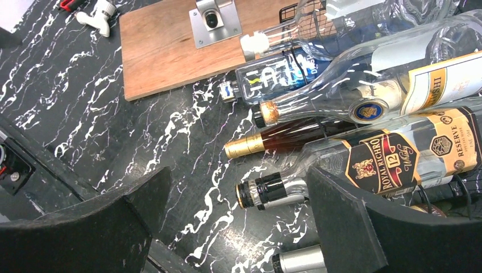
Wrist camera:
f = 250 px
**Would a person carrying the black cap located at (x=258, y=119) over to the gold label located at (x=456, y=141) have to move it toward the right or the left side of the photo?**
right

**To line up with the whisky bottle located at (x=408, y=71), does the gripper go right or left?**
right

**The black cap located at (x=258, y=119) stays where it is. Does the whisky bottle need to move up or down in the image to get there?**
down

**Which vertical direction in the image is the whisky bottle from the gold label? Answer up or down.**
up

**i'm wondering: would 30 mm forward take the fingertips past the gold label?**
no

